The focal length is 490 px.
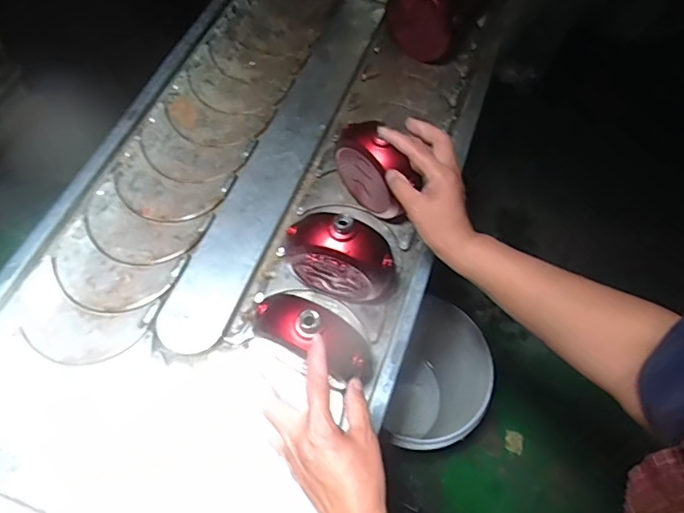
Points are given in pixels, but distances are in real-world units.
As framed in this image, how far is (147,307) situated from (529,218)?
110.5 centimetres

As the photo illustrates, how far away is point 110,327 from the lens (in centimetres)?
63.9

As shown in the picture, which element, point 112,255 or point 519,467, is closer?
point 112,255

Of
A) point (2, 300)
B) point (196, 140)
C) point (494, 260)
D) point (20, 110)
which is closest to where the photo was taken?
point (494, 260)

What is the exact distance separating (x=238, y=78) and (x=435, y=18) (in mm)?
349

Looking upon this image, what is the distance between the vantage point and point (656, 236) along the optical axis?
113.2 cm

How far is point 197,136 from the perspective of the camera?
78.7 cm

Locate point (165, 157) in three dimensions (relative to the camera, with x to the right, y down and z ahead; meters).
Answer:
(-0.277, -0.155, 0.764)

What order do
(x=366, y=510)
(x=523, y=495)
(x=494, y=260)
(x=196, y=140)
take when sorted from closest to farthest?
(x=366, y=510) < (x=494, y=260) < (x=196, y=140) < (x=523, y=495)

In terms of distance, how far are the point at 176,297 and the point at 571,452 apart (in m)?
1.045

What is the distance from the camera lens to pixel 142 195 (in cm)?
73.3

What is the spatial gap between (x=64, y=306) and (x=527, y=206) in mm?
1166

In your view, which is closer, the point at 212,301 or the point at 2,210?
the point at 212,301

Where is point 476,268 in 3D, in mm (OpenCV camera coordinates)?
(134, 12, 485)

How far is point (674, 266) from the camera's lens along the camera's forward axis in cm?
117.4

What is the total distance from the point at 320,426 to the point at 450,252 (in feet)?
0.715

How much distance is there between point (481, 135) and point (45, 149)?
1306 mm

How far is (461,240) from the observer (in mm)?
491

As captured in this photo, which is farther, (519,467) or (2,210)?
(2,210)

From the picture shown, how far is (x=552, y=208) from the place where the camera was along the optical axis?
1309 mm

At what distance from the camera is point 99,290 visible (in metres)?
0.661

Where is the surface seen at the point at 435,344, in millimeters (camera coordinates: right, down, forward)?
(242, 228, 1254)

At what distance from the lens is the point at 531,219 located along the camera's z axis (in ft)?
4.562
